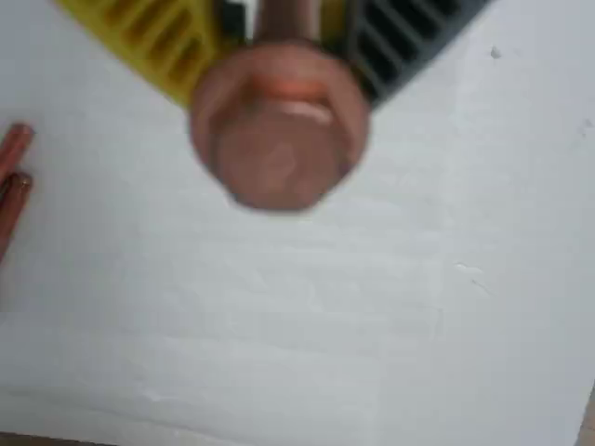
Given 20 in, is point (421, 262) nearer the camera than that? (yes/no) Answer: yes
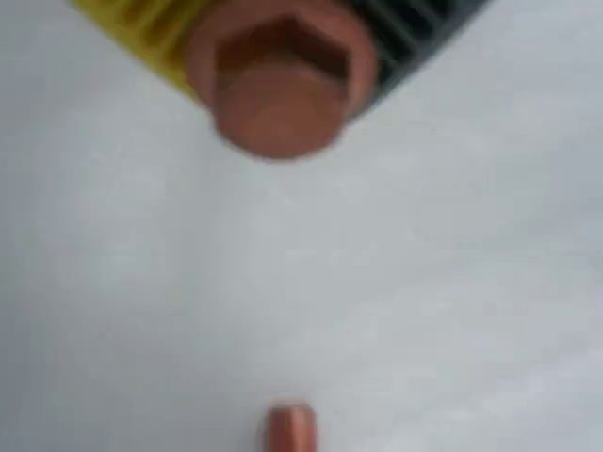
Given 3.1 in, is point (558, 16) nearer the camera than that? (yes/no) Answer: no
